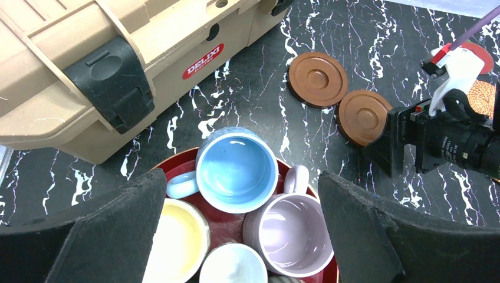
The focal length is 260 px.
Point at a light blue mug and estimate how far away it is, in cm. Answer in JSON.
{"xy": [233, 178], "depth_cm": 34.5}
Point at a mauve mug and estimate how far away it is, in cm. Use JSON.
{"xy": [285, 231], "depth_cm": 34.4}
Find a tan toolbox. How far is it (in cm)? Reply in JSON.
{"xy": [105, 58], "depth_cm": 18.8}
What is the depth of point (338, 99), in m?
0.440
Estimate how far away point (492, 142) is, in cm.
26.3
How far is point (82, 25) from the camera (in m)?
0.178
